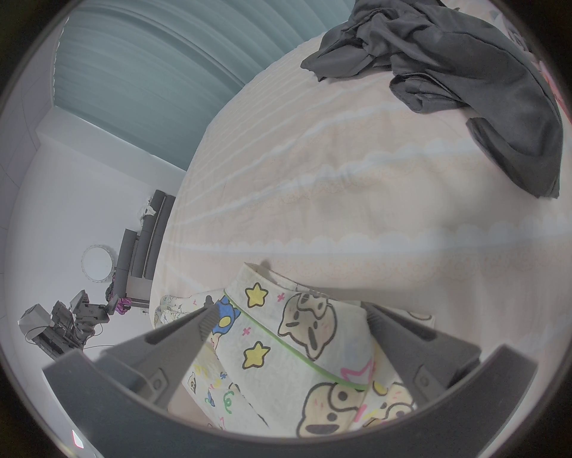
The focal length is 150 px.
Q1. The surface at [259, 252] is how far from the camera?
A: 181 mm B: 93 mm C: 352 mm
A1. A: 181 mm

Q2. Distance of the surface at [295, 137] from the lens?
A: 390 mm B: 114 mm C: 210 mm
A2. C: 210 mm

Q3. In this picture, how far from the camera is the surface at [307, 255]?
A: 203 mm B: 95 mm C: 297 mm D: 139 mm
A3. D: 139 mm

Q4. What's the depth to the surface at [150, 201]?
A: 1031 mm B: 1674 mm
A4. B: 1674 mm

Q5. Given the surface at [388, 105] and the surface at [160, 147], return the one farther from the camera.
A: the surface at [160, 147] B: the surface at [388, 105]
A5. A: the surface at [160, 147]

